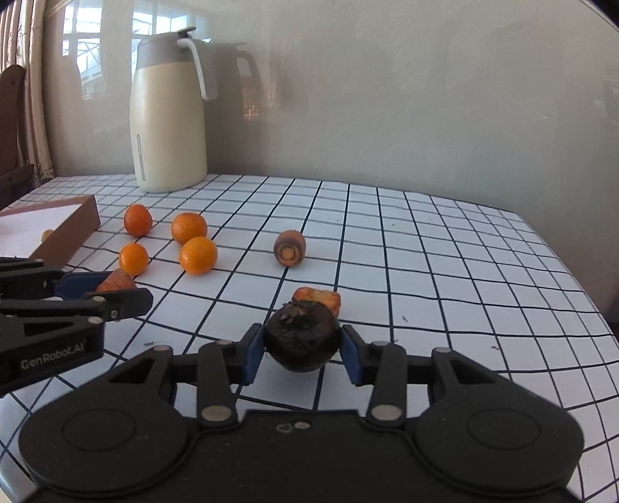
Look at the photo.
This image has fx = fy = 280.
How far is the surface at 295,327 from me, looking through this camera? 13.6 cm
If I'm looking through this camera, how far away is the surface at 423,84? 39.1 cm
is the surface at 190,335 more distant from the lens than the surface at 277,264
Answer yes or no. no
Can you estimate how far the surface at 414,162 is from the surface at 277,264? 34.7 cm
